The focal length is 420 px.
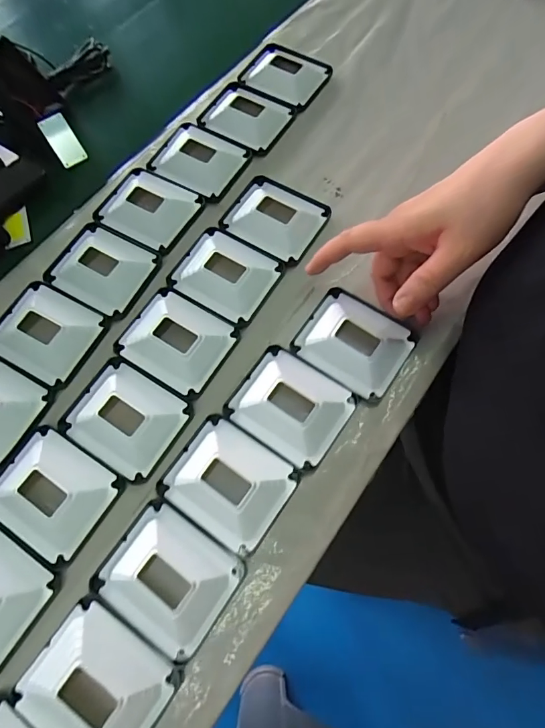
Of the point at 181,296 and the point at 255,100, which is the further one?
the point at 255,100

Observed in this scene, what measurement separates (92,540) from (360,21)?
0.579 metres

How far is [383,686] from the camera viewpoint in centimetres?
94.9

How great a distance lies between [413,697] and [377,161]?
3.594 ft

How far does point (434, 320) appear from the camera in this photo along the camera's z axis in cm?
33.2

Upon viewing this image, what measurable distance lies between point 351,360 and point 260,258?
116 millimetres

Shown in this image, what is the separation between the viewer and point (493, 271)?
0.924 feet

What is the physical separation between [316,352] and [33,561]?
236mm

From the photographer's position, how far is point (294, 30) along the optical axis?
1.511 feet

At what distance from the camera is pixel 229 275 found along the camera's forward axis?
0.338m

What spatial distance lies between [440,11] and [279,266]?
38.5cm

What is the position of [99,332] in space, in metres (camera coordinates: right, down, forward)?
(-0.137, -0.025, 0.337)

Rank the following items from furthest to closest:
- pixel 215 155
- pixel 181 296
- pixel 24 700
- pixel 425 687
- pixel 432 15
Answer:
pixel 425 687 > pixel 432 15 > pixel 215 155 > pixel 181 296 > pixel 24 700

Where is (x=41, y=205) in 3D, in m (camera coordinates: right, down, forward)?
(-0.220, -0.151, 0.403)

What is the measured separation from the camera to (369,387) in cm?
31.2

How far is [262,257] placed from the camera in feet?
1.157

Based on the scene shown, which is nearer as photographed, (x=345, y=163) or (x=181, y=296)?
(x=181, y=296)

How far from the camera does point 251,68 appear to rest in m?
0.434

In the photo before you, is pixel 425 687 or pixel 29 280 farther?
pixel 425 687

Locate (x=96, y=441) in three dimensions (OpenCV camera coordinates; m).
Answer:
(-0.125, 0.055, 0.303)

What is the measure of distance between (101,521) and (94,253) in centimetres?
20.8

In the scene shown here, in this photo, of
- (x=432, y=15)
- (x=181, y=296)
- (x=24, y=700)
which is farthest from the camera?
(x=432, y=15)

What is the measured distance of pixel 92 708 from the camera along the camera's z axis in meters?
0.238
